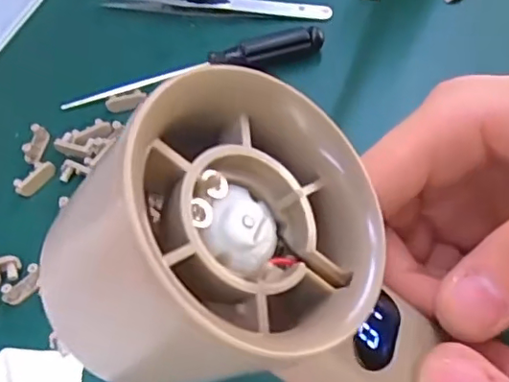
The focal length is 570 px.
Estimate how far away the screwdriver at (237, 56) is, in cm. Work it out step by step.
Opposite edges: (60, 110), (323, 32)
Actual size parallel to the image plane ≈ 13.7 cm
Size in the image = √((323 - 60)² + (110 - 32)²) = 274 px
Depth = focal length × actual size / size in the image = 570 × 13.7 / 274 = 28.5 cm
